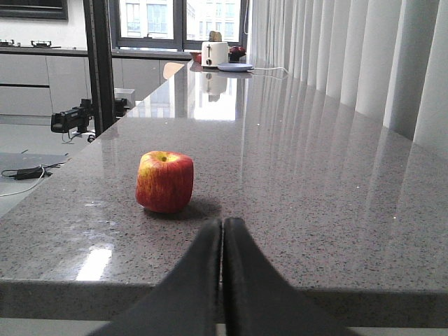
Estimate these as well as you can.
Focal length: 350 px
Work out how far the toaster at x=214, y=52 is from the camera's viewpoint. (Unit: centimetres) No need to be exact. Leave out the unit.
219
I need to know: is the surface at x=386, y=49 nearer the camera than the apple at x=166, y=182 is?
No
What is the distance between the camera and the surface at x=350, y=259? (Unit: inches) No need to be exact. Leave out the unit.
13
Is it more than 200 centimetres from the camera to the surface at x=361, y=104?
No
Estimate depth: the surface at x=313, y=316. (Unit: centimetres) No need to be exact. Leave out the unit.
7
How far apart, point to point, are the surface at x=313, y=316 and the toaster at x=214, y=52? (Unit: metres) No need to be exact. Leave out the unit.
2.23
